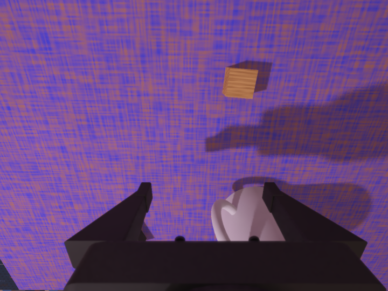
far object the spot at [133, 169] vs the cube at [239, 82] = the spot at [133, 169]
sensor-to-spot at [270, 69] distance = 18 cm
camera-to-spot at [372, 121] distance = 20 cm
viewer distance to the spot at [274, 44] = 17 cm
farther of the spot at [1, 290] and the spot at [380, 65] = the spot at [1, 290]
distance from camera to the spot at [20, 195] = 24 cm
